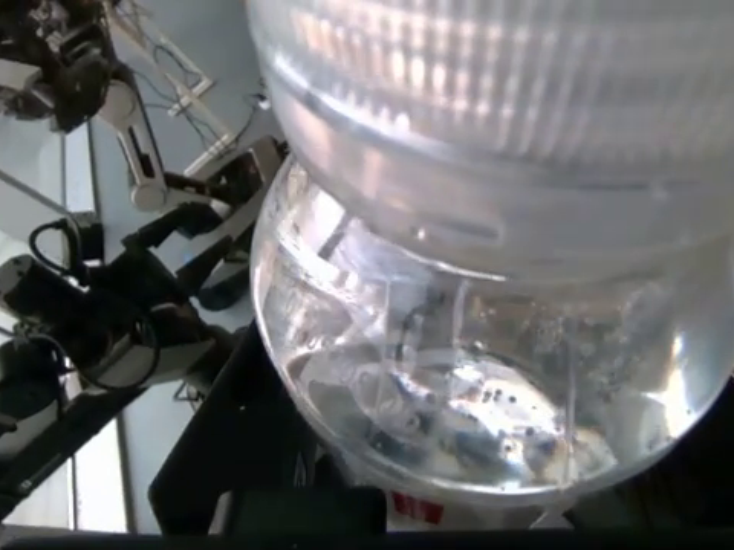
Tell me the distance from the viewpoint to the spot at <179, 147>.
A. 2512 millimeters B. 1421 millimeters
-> A
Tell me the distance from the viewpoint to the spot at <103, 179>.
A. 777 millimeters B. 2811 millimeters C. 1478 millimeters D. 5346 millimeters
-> B
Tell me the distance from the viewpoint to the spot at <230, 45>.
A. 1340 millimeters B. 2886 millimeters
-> B
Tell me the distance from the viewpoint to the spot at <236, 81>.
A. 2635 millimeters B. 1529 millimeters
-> A
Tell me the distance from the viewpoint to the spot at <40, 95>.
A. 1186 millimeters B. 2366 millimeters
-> A
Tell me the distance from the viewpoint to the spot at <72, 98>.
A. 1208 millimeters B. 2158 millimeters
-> A
